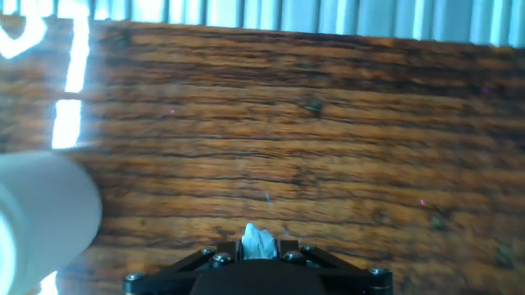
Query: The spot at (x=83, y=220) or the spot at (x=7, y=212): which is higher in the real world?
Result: The spot at (x=7, y=212).
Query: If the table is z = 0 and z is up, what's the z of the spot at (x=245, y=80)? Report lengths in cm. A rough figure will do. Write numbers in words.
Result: Zero centimetres.
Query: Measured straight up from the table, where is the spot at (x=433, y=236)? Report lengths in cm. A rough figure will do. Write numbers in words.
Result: Zero centimetres.
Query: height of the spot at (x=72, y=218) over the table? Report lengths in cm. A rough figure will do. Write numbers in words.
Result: Six centimetres.
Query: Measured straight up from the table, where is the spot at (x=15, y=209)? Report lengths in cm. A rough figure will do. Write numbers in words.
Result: Thirteen centimetres.
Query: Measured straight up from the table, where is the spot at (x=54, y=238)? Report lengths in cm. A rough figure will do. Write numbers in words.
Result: Nine centimetres.
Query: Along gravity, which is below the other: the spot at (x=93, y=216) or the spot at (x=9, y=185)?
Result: The spot at (x=93, y=216).
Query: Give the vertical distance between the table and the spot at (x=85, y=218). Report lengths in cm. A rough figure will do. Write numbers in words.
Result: Four centimetres.
